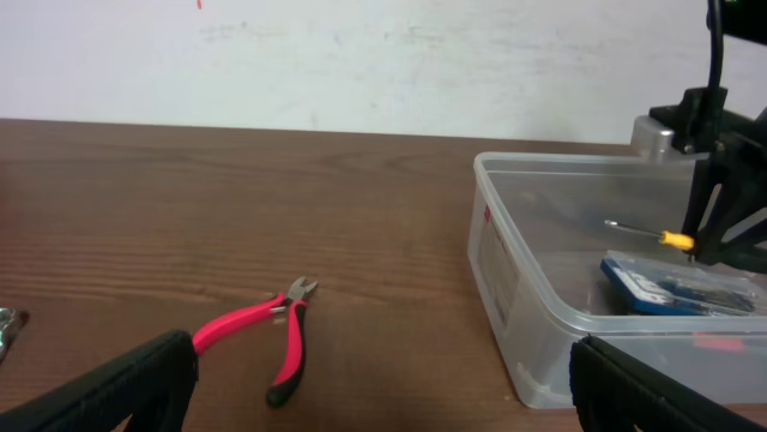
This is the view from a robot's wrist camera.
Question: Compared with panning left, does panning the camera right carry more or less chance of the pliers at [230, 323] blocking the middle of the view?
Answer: Less.

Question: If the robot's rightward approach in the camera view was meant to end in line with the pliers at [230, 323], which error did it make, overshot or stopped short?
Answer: Overshot.

